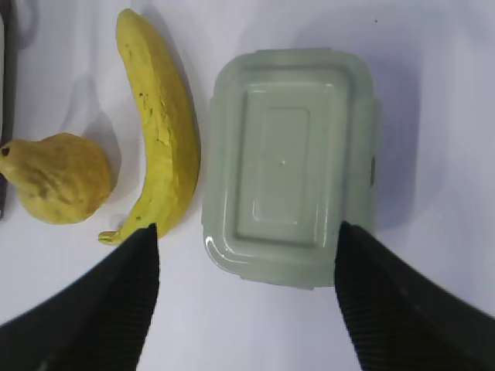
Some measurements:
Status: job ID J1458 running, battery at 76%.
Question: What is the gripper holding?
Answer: The gripper does not appear to be holding anything.

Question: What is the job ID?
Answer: J1458

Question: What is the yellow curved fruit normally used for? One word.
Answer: Eating

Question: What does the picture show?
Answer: A pale green rounded container lies on a white surface beside a banana and a round yellowish-brown fruit, with two dark gripper fingers at the bottom.

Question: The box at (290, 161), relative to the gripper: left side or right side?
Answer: Right.

